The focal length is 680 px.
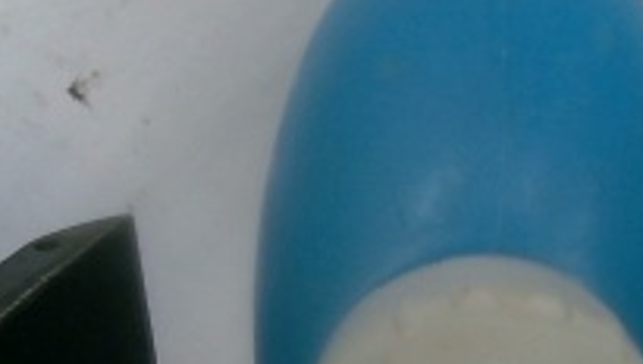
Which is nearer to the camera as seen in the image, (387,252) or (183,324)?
(387,252)

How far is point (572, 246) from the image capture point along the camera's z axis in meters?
0.06

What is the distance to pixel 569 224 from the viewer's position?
61 mm

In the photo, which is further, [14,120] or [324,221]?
[14,120]

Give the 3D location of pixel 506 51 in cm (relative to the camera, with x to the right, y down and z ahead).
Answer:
(1.9, -1.3, 6.9)

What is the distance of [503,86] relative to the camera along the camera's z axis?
0.07m

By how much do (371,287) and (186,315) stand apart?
0.688ft

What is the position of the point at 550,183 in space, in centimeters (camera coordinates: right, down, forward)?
(2.2, 0.0, 6.3)

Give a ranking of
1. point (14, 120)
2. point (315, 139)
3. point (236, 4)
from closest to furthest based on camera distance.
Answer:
point (315, 139), point (236, 4), point (14, 120)

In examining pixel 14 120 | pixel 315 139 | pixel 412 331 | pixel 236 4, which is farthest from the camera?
pixel 14 120

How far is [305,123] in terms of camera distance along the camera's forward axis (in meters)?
0.08

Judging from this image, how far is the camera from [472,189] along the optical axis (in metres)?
0.06

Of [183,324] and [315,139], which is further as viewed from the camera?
[183,324]

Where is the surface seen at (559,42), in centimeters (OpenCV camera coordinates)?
(2.5, -1.5, 7.0)

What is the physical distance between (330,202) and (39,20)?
207mm

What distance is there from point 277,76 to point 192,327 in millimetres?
99

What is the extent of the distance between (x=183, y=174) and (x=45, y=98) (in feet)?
0.17

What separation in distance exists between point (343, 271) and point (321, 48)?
26 millimetres

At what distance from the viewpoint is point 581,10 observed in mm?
73

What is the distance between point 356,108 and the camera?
7.2 centimetres

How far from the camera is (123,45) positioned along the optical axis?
0.796 feet

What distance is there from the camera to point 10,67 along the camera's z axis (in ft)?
0.82

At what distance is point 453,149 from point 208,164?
0.620 ft
